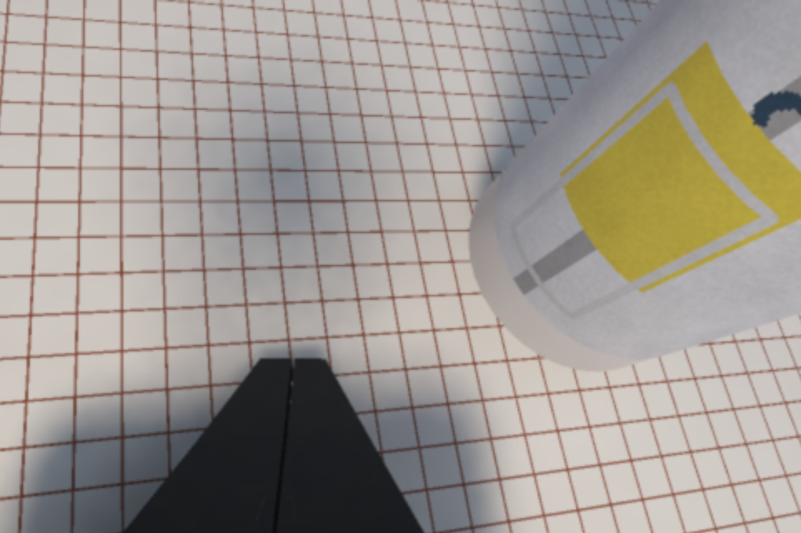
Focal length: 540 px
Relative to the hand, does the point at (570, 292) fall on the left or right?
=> Right, as far as I can tell.
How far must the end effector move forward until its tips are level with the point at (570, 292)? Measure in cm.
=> 1.0 centimeters.
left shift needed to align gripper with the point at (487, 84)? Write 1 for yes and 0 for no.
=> 0
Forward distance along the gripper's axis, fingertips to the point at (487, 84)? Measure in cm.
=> The point at (487, 84) is 9.7 centimeters ahead.
